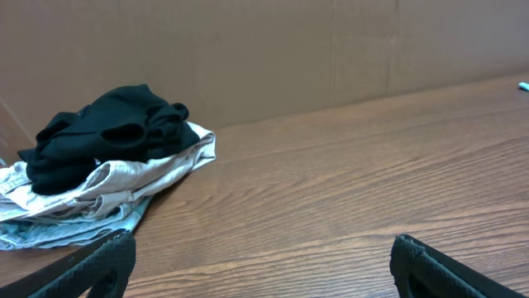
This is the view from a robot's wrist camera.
[request] After going 7 in forward, am I still short of the black garment at (129, 127)? Reply YES or NO.
[reply] YES
[request] After going 20 in forward, am I still short of the cloth at (67, 218)? Reply YES or NO.
[reply] NO
[request] Before grasping the cloth at (67, 218), does the gripper need to go left? Reply YES or NO.
[reply] YES
[request] In this wrist-cam shot, is the black garment at (129, 127) right of the fingers? Reply YES or NO.
[reply] NO
